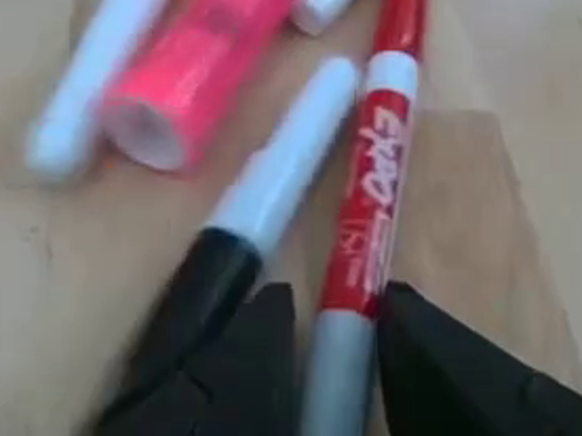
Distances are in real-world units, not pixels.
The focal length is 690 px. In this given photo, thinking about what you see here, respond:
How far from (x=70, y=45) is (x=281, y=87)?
4.4cm

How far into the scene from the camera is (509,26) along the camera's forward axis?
0.547 ft

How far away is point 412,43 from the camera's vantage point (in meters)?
0.14

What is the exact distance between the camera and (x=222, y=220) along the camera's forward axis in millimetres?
112

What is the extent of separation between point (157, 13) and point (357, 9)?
1.91 inches

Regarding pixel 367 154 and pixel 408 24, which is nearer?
pixel 367 154

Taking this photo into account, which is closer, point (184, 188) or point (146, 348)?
point (146, 348)

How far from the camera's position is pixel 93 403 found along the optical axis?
100 millimetres

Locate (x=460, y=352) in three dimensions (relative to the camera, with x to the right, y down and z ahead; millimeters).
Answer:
(20, 16, 81)

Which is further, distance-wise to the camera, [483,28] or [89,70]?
[483,28]

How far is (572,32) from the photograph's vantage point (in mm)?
170

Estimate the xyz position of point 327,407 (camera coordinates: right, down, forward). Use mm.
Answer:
(5, 27, 99)

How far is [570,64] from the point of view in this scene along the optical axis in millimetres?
162

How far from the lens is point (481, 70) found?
15.6 centimetres

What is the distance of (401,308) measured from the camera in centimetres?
9.7

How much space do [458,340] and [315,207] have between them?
48mm

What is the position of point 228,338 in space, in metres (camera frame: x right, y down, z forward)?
(-0.008, 0.015, 0.084)

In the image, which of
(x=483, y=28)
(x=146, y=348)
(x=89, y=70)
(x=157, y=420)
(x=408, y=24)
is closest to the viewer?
(x=157, y=420)

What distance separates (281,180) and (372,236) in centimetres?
1.8

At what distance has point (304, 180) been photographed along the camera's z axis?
0.399 ft

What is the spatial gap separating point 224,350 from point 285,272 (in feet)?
0.13

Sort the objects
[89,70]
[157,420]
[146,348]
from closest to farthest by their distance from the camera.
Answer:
[157,420] → [146,348] → [89,70]

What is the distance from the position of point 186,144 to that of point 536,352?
0.07 m
